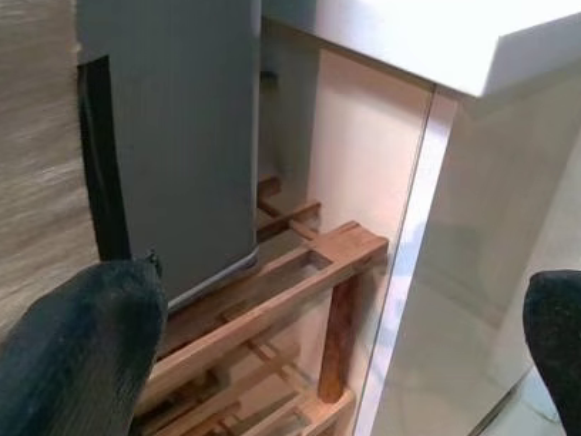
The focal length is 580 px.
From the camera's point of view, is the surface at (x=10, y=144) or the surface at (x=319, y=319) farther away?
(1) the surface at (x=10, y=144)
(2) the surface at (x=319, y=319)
2
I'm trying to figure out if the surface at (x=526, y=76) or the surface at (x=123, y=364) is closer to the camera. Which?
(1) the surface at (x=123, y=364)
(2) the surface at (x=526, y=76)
1
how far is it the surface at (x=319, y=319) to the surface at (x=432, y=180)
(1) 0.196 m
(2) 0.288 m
1
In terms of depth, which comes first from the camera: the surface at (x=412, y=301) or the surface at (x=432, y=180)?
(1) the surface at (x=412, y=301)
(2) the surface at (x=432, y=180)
2
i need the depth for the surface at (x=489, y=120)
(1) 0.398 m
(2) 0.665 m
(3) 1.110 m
1
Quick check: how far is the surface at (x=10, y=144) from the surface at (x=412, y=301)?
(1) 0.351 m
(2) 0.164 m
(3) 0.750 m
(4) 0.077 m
1
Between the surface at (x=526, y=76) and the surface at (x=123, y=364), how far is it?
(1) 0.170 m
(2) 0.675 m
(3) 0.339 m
3
